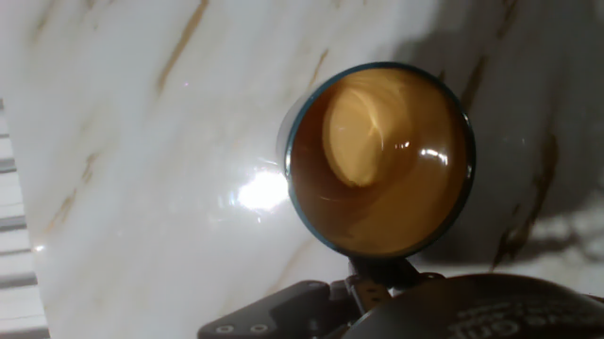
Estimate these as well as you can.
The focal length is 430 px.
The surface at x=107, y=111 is 0cm above the table.
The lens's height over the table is 31cm.
